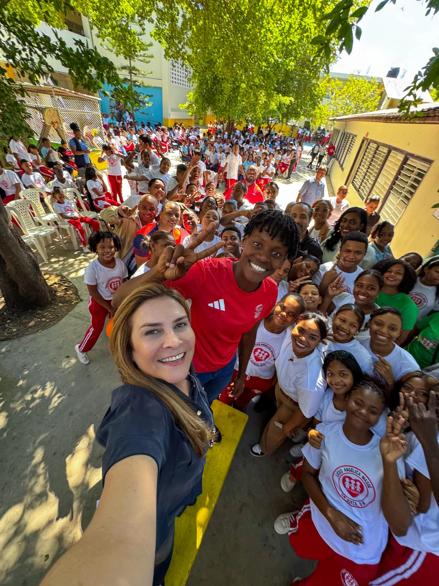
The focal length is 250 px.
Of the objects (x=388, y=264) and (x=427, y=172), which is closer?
(x=388, y=264)

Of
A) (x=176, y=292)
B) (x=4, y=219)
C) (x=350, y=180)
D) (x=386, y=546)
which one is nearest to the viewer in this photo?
(x=176, y=292)

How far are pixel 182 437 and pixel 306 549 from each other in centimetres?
162

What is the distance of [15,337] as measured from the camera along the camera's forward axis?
342cm

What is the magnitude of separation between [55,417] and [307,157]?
29581mm

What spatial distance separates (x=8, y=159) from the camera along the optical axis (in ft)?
21.6

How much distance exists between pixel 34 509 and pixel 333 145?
1105 inches

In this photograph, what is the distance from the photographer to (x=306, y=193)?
5.73 m

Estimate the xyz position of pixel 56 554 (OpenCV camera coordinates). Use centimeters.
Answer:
(-120, 192, 181)

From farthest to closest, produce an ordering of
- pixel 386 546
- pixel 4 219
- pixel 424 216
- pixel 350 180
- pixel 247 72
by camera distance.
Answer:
pixel 350 180 > pixel 247 72 > pixel 424 216 > pixel 4 219 > pixel 386 546

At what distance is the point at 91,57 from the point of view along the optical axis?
3.23 meters

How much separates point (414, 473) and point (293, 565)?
122cm

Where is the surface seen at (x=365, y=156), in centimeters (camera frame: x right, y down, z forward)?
(640, -598, 1077)

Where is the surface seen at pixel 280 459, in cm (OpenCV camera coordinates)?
(64, 172, 255)

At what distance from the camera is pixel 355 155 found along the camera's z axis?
484 inches

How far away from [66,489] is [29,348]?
194 centimetres

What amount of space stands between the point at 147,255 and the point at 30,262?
212cm

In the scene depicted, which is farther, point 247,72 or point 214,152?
point 214,152

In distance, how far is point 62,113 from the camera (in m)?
13.2

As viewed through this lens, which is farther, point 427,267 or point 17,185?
point 17,185

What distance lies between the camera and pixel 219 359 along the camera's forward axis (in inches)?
74.4

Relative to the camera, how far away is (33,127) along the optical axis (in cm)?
1262

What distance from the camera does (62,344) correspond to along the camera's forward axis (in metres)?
3.41
